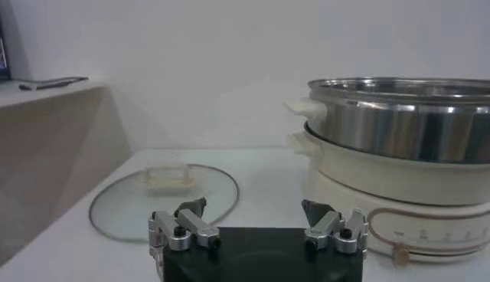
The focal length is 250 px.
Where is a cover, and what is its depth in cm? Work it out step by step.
Pixel: (164, 198)
Endpoints: (91, 221), (232, 180)
Size in the image = √((232 - 91)² + (221 - 180)²) = 147 px
True size ≈ 27.5 cm
Depth = focal length × true size / size in the image = 250 × 27.5 / 147 = 46.8 cm
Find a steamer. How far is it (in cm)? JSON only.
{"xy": [399, 137], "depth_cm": 28.2}
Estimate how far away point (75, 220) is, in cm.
43.1
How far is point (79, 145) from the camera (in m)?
0.771
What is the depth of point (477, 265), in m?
0.327
